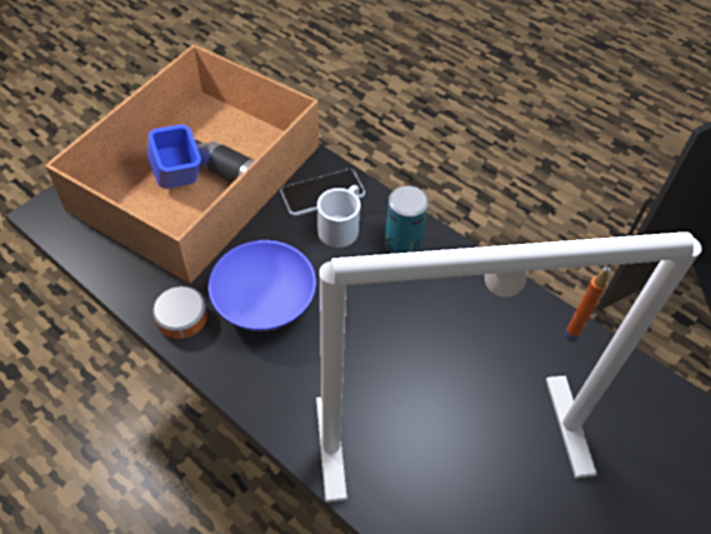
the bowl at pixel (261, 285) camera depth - 4.1 ft
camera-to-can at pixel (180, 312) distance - 3.9 ft
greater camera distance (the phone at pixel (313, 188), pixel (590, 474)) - the phone at pixel (313, 188)
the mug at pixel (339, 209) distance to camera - 4.4 ft
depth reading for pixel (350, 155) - 7.6 ft
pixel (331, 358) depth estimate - 2.8 ft
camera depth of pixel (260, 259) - 4.2 ft
